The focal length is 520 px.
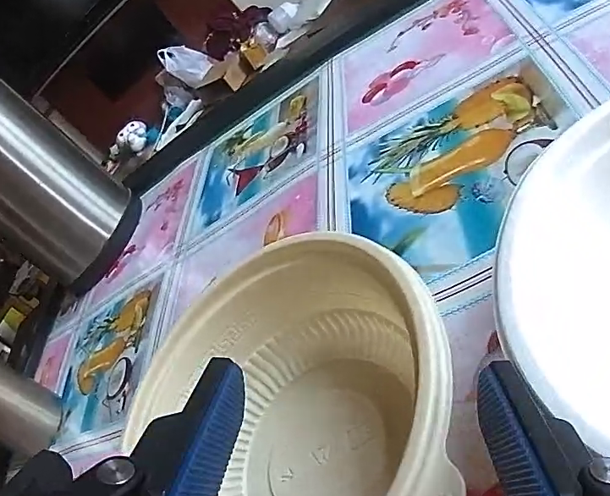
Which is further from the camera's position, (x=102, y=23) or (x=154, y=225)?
(x=102, y=23)

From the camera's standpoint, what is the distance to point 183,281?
0.355 m

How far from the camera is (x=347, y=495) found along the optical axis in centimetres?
16.8

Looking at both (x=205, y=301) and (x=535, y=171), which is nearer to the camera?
(x=535, y=171)

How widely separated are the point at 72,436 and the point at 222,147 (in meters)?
0.277

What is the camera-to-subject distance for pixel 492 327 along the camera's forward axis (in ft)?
0.571

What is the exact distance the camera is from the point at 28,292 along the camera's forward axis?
173.6cm

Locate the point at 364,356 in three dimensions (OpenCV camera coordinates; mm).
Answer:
(23, 42, 199)

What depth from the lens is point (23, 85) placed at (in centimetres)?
218.0

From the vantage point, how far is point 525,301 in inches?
4.77

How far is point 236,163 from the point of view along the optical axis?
0.418 metres

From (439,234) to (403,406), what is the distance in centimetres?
8.0

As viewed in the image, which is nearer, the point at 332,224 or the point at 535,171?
the point at 535,171

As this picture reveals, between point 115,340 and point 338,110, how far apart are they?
23.6 centimetres

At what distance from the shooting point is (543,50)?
0.251 metres

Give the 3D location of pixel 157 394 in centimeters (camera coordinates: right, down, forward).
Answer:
(-6.2, 6.1, 20.6)

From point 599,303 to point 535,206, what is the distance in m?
0.034
